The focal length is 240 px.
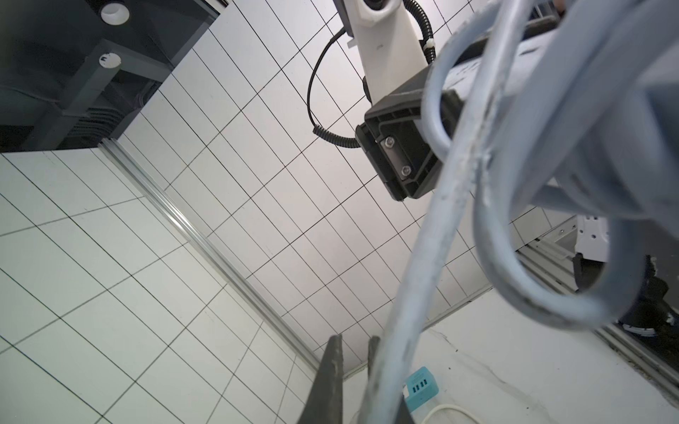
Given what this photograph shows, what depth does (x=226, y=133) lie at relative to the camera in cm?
59.3

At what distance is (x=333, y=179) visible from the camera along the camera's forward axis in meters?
0.629

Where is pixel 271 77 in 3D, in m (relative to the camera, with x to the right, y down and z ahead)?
(-0.187, -0.297, 0.557)

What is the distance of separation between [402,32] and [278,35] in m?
0.490

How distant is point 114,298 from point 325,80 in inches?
23.64

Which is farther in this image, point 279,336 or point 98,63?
point 98,63

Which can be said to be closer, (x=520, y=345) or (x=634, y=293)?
(x=634, y=293)

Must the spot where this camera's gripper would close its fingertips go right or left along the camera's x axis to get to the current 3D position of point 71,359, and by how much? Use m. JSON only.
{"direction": "left", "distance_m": 0.434}

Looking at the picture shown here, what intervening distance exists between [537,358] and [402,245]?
0.352 m

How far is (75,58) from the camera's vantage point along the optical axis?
1680 mm

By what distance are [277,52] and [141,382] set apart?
66.8 cm

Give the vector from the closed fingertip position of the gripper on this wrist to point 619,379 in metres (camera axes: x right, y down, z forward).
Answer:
(0.411, 0.190, 0.270)

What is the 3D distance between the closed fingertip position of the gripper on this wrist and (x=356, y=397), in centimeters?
69.2

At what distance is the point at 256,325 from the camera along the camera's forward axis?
684 mm

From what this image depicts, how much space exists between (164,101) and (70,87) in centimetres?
167.3

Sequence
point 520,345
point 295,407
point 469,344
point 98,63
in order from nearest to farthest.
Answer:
1. point 520,345
2. point 469,344
3. point 295,407
4. point 98,63

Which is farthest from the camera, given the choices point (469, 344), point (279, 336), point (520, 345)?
point (279, 336)

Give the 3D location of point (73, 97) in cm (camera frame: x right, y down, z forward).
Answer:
(-175.7, -68.3, 150.6)

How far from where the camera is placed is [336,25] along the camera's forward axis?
1.726 feet

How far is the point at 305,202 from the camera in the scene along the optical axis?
646mm

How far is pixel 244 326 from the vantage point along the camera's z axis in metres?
0.651

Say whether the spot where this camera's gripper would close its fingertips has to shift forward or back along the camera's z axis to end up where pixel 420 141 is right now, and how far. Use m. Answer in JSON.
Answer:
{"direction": "forward", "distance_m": 0.059}

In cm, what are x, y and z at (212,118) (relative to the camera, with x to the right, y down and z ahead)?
(-34.0, -21.8, 58.3)

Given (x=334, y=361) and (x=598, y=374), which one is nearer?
(x=334, y=361)

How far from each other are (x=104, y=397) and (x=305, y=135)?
1.885 ft

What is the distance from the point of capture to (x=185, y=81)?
0.559 metres

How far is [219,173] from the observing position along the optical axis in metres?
0.623
